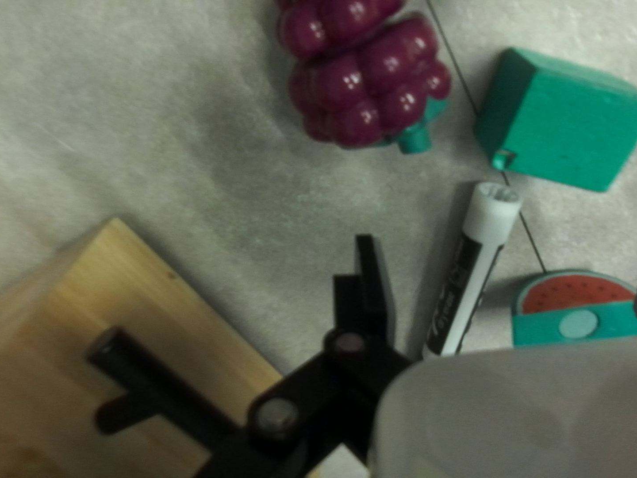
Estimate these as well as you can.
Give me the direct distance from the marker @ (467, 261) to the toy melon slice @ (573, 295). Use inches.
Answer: 1.8
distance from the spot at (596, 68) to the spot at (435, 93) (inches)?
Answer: 2.8
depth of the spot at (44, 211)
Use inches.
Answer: 8.4
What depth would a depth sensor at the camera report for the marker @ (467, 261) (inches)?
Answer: 7.6
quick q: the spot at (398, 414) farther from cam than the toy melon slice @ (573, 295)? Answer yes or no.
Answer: no
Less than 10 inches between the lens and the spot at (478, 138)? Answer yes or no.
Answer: yes
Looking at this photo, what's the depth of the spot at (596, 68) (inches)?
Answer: 6.4
